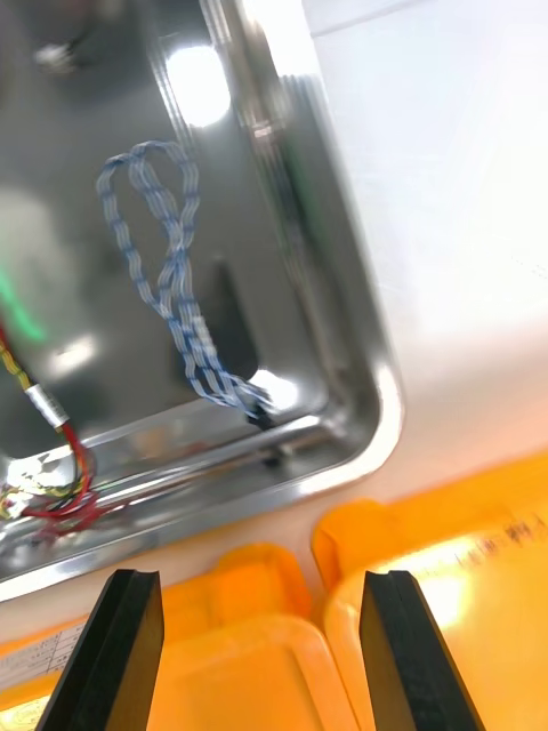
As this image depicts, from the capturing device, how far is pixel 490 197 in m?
0.23

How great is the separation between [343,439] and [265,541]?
7.7 centimetres

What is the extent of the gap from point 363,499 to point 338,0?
0.805ft

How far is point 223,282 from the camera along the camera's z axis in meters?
0.22

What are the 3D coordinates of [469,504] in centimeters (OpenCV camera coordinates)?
(10.3, 7.0, 22.5)

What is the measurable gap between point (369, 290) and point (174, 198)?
0.331 feet

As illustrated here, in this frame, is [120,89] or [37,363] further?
[37,363]

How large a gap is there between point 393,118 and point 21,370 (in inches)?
8.64

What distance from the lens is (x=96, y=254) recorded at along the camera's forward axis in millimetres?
215

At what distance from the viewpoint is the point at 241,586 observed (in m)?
0.23

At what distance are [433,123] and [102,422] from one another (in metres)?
0.22

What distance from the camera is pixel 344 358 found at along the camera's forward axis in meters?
0.23

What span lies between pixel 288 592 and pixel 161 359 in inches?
5.34

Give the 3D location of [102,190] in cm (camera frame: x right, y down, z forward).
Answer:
(-7.6, -8.2, 20.9)

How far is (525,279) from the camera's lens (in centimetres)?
23.4

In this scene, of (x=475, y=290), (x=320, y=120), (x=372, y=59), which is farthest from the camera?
(x=475, y=290)

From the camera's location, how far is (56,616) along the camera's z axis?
0.25 m

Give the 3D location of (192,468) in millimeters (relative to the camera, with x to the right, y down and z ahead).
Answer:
(-38, 55, 238)

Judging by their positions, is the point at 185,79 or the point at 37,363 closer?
the point at 185,79

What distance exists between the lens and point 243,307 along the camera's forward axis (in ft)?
0.74

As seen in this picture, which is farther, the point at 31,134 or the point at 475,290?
the point at 475,290

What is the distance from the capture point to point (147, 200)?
21.1 cm

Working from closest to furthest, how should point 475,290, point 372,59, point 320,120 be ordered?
1. point 320,120
2. point 372,59
3. point 475,290
